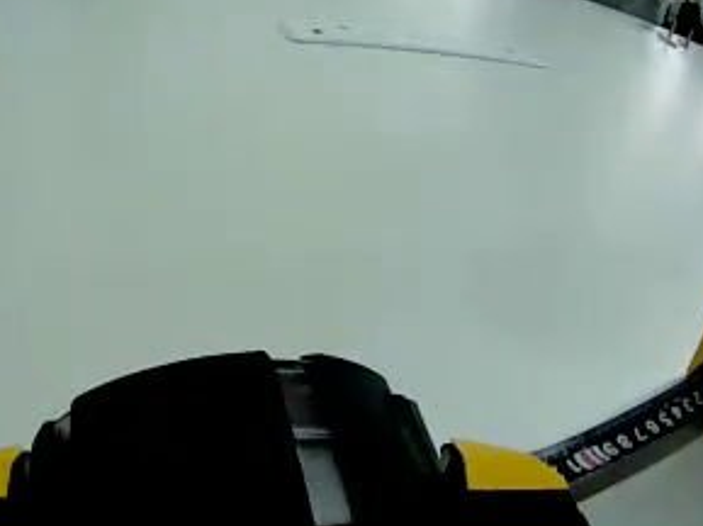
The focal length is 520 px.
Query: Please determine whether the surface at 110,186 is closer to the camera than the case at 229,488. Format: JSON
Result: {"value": false}
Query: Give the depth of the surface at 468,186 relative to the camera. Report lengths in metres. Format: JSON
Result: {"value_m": 0.312}
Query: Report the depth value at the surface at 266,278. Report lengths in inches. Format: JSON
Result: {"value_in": 8.6}
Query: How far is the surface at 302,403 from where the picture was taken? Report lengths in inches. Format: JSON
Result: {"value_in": 3.1}
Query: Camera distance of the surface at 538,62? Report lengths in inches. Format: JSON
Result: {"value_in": 22.4}
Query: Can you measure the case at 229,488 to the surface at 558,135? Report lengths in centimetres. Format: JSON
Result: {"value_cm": 42.0}
